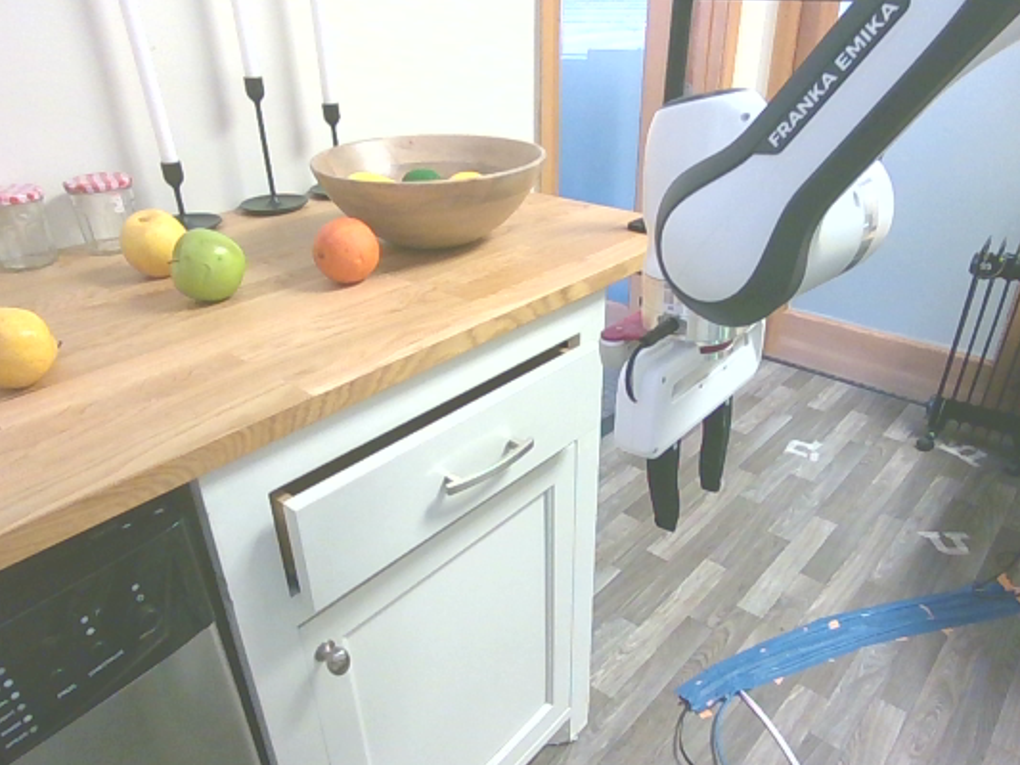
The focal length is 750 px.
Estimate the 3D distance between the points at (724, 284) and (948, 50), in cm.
15.1
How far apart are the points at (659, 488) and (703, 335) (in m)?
0.145
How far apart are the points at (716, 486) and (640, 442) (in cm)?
16.9
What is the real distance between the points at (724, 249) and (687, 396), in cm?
18.9
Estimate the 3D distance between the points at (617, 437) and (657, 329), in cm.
8.8
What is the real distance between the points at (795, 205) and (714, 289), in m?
0.064
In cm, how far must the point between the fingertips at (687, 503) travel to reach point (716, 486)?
3.5
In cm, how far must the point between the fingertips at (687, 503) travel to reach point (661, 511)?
4.3
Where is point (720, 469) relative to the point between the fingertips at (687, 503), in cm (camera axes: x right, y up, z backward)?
3.2, 3.1, -1.0
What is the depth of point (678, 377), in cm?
58.0
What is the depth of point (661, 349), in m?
0.572
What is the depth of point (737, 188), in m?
0.416
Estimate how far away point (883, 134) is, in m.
0.368
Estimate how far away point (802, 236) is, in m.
0.407
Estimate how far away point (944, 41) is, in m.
0.340
